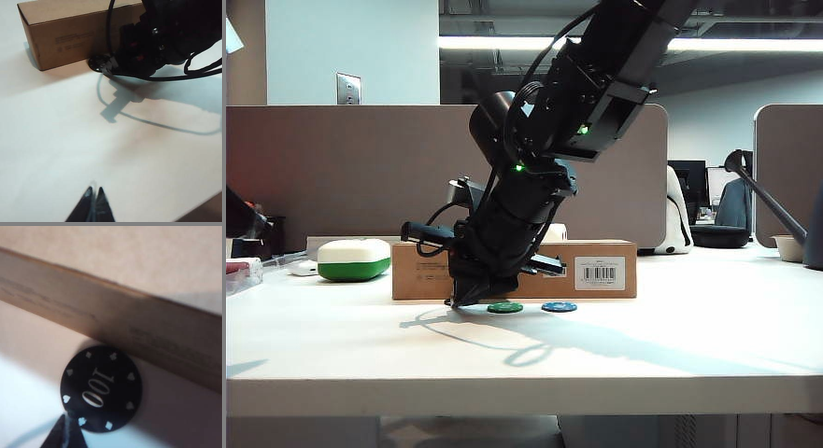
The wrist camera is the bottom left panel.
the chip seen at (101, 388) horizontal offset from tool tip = Right 1.4 cm.
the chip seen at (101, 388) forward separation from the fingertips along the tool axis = 1.0 cm.
